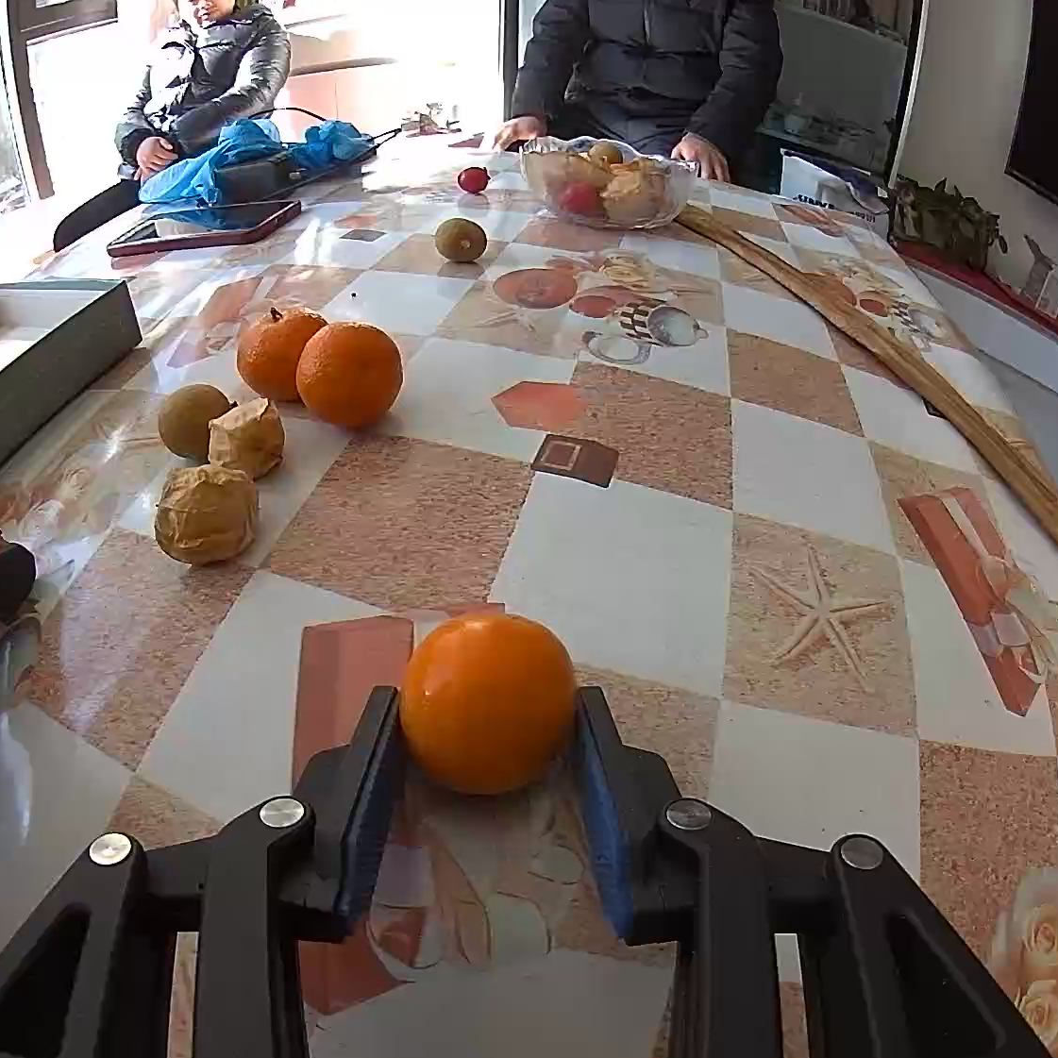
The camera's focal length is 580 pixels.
Sorting objects by depth in ascending order, with depth measured from the camera, which comes last, the brownish round fruit seen at (186,418) or the phone? The phone.
In this frame rotated by 180 degrees, is the phone to the right or left of the orange seen at (490,686)? Right.
In a swap of the orange seen at (490,686) and the brownish round fruit seen at (186,418), is the brownish round fruit seen at (186,418)'s trip across the image toward the left or right? Right.
If the left and right halves of the photo were swapped, would the phone end up in the left half? No.
